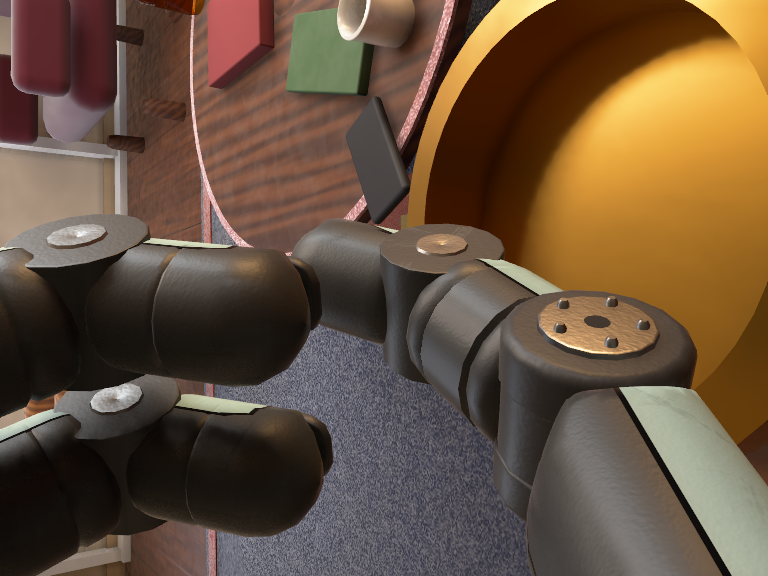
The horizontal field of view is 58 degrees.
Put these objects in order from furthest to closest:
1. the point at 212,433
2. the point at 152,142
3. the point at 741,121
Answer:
the point at 152,142 → the point at 741,121 → the point at 212,433

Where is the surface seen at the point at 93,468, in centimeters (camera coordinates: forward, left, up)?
(10.9, 4.6, -2.9)

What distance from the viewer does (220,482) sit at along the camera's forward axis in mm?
107

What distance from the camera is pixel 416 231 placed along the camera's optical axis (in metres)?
0.139

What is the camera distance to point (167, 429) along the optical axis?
11.3 cm

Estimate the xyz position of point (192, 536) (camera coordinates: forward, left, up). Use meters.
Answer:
(3.051, 0.851, -1.104)

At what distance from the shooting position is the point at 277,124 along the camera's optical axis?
1.375 metres

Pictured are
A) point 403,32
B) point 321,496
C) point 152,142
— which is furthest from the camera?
point 152,142

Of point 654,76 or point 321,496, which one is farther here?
point 321,496

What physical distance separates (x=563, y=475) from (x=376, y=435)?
1796 millimetres

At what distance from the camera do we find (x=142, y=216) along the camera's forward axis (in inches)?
146.89

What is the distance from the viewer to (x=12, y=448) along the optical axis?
0.349 feet

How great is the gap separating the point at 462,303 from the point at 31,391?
0.219 feet

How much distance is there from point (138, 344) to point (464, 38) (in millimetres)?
1586

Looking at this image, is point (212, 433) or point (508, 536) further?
point (508, 536)

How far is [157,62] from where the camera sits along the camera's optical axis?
3531 millimetres

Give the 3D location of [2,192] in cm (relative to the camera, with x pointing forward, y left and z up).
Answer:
(375.3, 208.5, 52.2)

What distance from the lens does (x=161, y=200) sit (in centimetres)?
345.8

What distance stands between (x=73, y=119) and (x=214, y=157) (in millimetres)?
1846

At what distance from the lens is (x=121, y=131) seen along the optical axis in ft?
13.096

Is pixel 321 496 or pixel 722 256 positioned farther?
pixel 321 496

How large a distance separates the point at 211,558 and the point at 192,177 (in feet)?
5.349
